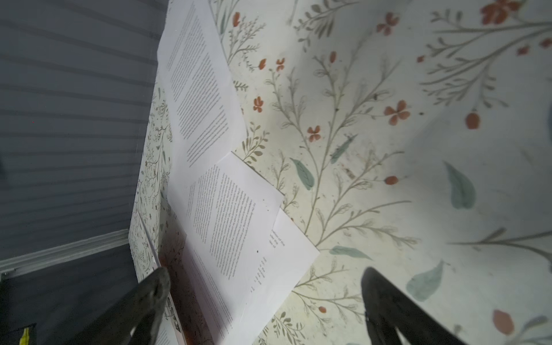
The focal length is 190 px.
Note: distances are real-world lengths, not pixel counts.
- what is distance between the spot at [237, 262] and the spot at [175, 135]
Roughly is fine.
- Approximately 264 millimetres.
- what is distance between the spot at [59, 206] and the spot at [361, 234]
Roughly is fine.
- Approximately 870 millimetres.
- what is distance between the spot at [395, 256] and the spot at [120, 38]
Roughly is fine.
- Approximately 570 millimetres.
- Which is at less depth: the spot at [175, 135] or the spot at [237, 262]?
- The spot at [237, 262].
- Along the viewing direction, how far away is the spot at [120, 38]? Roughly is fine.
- Approximately 404 millimetres.
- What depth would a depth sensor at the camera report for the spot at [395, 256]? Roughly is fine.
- Approximately 135 millimetres.
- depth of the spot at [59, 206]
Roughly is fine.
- Approximately 615 millimetres.
